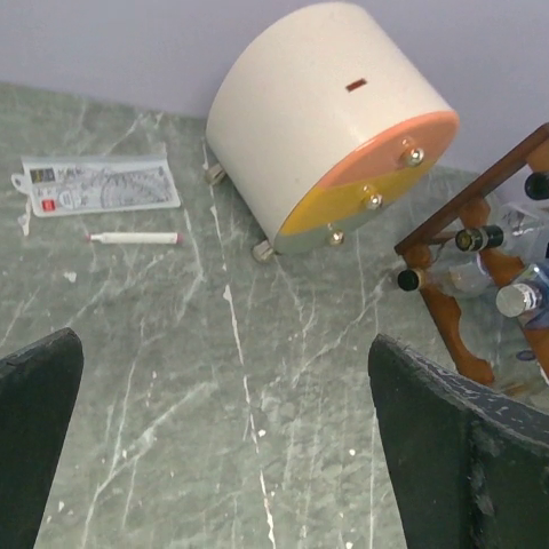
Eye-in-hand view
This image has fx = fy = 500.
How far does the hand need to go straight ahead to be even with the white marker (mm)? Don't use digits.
Three hundred five millimetres.

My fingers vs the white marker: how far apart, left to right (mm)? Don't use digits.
Left one hundred forty-six millimetres.

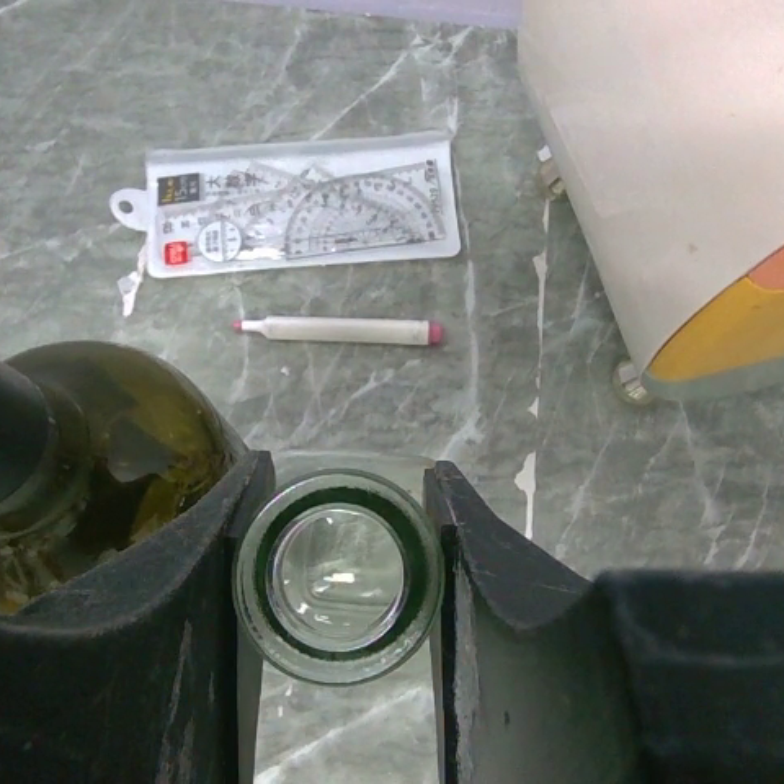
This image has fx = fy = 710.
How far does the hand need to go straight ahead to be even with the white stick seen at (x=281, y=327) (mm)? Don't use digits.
One hundred eighty-six millimetres.

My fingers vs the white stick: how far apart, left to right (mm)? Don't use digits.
Left forty-nine millimetres.

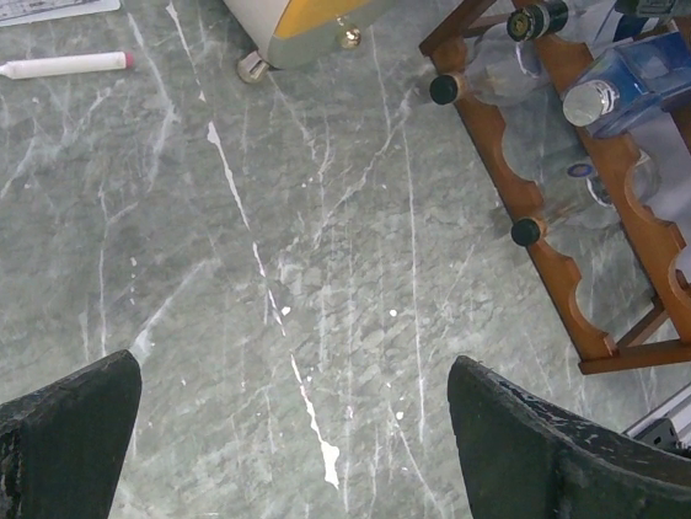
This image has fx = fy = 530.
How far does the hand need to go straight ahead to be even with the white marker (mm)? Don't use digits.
Two hundred ninety millimetres.

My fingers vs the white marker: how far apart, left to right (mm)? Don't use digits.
Left two hundred nine millimetres.

